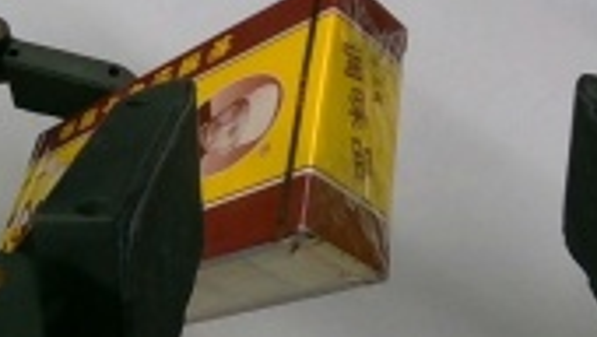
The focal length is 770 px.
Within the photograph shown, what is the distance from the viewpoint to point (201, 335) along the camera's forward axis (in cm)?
28.7

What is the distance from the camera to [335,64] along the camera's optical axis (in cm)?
15.2

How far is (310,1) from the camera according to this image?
16.4 cm

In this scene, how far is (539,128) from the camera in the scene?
0.296 metres

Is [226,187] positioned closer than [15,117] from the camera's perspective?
Yes

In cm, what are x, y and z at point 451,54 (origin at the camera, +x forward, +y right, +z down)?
(32.1, 6.5, -4.9)

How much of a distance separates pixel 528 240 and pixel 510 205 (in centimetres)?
1.5

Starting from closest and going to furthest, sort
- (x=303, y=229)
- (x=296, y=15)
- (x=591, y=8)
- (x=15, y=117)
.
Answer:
(x=303, y=229) → (x=296, y=15) → (x=591, y=8) → (x=15, y=117)

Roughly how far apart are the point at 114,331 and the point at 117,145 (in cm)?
2.1

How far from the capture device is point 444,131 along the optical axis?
0.304 metres

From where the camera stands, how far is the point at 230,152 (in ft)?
0.519

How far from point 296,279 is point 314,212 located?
1.7 cm

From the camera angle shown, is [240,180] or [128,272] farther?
[240,180]

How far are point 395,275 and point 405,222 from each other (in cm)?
2.1

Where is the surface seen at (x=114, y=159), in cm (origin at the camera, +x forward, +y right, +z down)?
(8.1, -1.9, -0.1)

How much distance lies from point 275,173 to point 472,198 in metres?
0.159

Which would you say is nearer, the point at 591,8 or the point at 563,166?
the point at 563,166

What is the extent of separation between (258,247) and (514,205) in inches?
6.63

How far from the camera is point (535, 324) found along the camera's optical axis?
0.858 ft

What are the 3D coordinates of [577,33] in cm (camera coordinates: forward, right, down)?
(31.2, 11.7, -5.7)

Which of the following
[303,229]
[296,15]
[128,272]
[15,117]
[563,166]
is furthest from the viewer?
[15,117]

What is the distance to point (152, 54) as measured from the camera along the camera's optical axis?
357 millimetres

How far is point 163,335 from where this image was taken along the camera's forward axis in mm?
82
